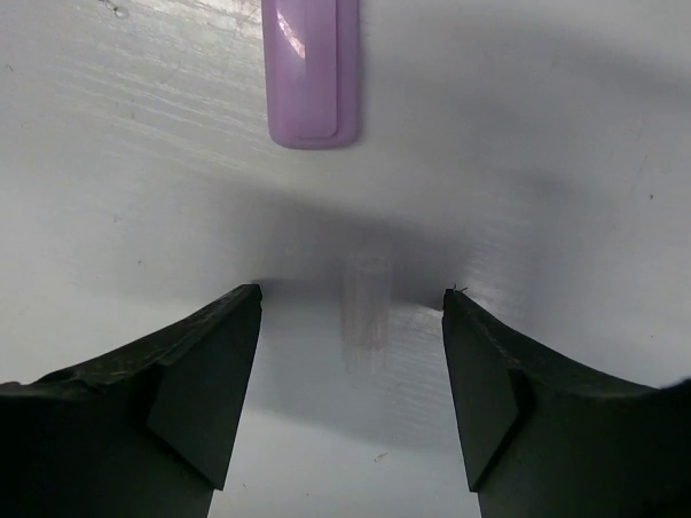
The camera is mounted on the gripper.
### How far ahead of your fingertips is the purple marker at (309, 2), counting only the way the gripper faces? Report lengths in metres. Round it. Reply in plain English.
Approximately 0.03 meters.

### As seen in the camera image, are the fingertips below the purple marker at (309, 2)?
Yes.

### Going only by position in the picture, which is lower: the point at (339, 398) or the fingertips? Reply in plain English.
In the picture, the point at (339, 398) appears lower than the fingertips.

